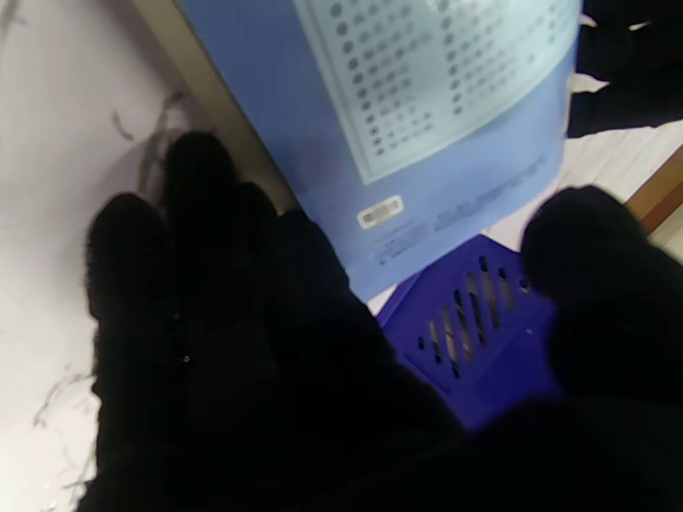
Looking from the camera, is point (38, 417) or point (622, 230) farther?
point (38, 417)

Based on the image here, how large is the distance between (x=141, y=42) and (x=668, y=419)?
0.113m

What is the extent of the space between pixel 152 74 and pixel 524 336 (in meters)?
0.198

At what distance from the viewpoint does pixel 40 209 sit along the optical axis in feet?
0.271

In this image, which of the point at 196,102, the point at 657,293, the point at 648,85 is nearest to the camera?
the point at 657,293

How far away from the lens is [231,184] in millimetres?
94

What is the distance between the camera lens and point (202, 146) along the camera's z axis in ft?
0.308

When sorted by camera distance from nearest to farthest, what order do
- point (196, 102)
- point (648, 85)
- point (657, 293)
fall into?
point (657, 293) < point (196, 102) < point (648, 85)

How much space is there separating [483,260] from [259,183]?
154 mm

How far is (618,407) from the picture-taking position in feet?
0.175

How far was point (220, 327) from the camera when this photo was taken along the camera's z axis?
0.073 meters

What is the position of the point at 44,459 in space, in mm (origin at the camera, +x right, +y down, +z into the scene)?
(-101, 70, 118)

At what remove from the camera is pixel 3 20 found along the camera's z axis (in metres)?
0.063

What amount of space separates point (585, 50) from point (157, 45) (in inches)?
7.14

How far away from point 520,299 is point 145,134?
190 millimetres

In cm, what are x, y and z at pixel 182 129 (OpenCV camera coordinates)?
(-4.2, -3.3, 9.7)

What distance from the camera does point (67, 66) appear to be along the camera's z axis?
2.92 inches

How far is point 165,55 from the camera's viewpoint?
0.288 ft

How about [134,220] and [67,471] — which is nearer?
[134,220]

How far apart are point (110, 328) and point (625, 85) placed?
0.220m

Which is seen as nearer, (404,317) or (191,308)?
(191,308)

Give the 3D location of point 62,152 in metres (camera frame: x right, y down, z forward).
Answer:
(-0.064, -0.024, 0.081)

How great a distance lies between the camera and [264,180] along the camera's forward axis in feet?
0.347
